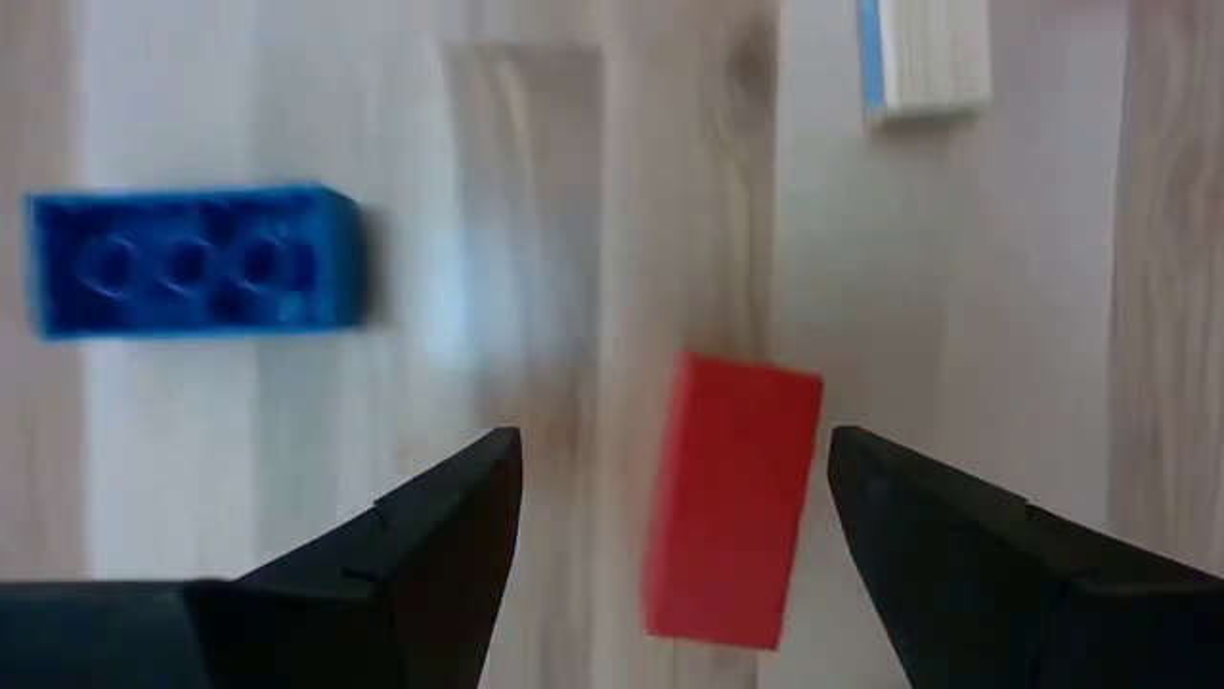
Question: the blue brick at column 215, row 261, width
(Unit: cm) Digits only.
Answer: 3.1

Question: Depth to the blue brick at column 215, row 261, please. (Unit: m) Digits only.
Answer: 0.136

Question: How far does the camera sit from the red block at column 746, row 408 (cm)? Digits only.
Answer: 13.2

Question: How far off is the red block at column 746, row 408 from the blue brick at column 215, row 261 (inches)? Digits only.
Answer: 4.8

